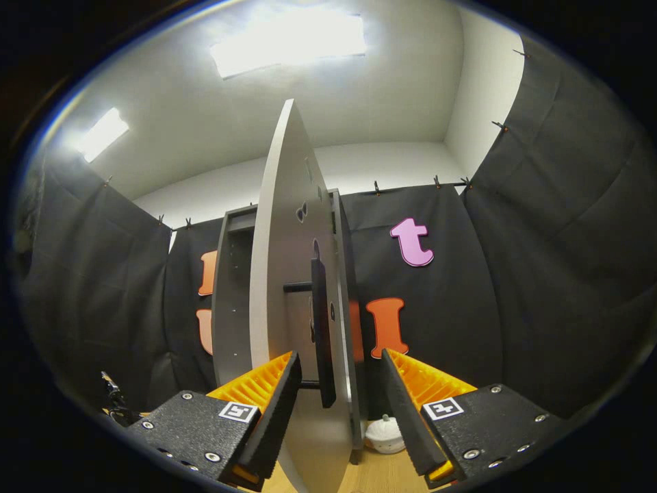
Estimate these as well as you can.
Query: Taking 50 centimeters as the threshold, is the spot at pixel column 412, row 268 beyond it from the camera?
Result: Yep.
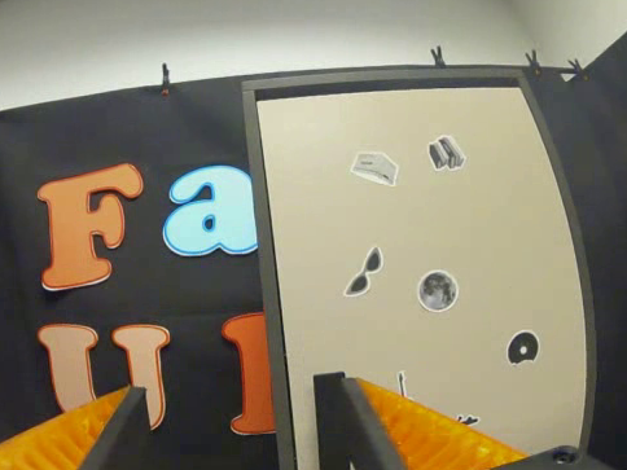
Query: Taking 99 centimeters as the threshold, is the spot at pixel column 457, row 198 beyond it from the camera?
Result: Nope.
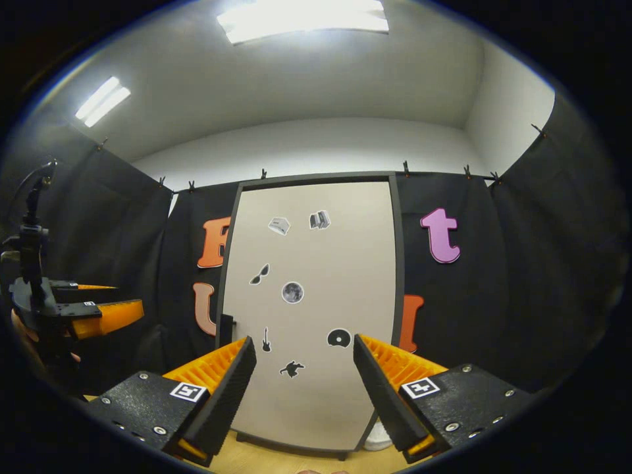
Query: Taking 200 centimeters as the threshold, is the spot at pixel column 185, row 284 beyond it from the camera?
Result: Nope.
